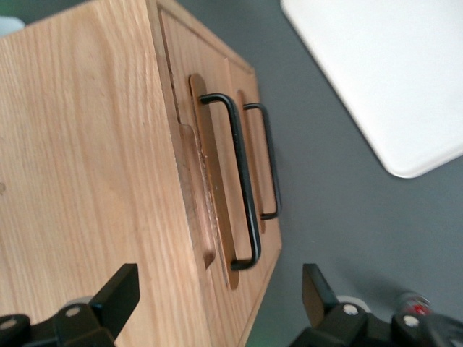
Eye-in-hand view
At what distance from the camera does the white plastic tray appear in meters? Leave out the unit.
0.441
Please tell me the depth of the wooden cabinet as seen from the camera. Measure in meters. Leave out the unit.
0.225
